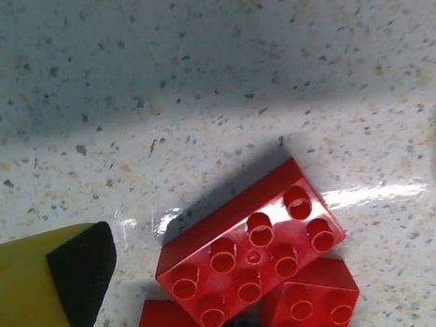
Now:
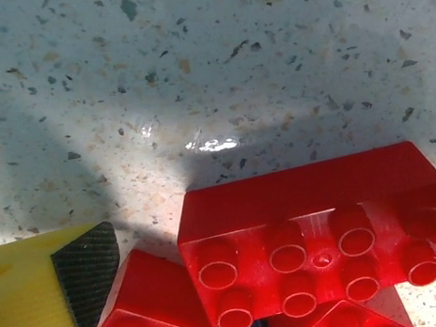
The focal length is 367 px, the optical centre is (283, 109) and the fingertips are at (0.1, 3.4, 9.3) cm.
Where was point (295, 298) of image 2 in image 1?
[244, 288]
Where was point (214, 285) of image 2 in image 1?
[187, 296]
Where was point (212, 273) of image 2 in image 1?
[185, 289]
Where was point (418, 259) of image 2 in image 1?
[314, 233]
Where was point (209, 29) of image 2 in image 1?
[130, 142]
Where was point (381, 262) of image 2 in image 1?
[292, 244]
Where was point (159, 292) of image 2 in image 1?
[167, 321]
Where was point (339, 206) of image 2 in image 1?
[250, 216]
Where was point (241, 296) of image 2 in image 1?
[212, 300]
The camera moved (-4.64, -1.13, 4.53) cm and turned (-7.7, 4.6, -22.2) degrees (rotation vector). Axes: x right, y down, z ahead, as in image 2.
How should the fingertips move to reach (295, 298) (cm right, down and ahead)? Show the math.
Same point in image 1: (244, 288)
Lens distortion: small
Without the rotation = (244, 288) rotated by (7.7, -4.6, 22.2) degrees = (163, 202)
Disparity in x = 163 - 295 = -132 px
Pixels from centre = 163 - 283 = -120 px
Depth = (focal length × move right - pixels from centre × move ahead) / disparity = (367 × (-4.64) - (-120) × 4.53) / (-132) = (-1702.88 - (-543.6)) / (-132) = -1159.28 / (-132) = 8.8 cm
Right of the camera = (x - centre x) × depth / focal length = (295 - 283) × 8.8 / 367 = 0.3 cm
Down from the camera = (y - centre y) × depth / focal length = (298 - 109) × 8.8 / 367 = 4.5 cm
From the fingertips = (right, down, depth) - fingertips = (0.3, 4.5, 8.8) - (0.1, 3.4, 9.3) = (0.2, 1.1, -0.5) cm
Between the fingers? yes
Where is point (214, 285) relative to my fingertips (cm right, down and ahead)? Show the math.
Same point in image 1: (187, 296)
Lens distortion: small
Without the rotation = (187, 296) rotated by (7.7, -4.6, 22.2) degrees = (107, 190)
Disparity in x = 107 - 214 = -107 px
Pixels from centre = 107 - 283 = -176 px
Depth = (focal length × move right - pixels from centre × move ahead) / disparity = (367 × (-4.64) - (-176) × 4.53) / (-107) = (-1702.88 - (-797.28)) / (-107) = -905.6 / (-107) = 8.5 cm
Right of the camera = (x - centre x) × depth / focal length = (214 - 283) × 8.5 / 367 = -1.6 cm
Down from the camera = (y - centre y) × depth / focal length = (285 - 109) × 8.5 / 367 = 4.1 cm
From the fingertips = (right, down, depth) - fingertips = (-1.6, 4.1, 8.5) - (0.1, 3.4, 9.3) = (-1.7, 0.7, -0.8) cm
Between the fingers? yes
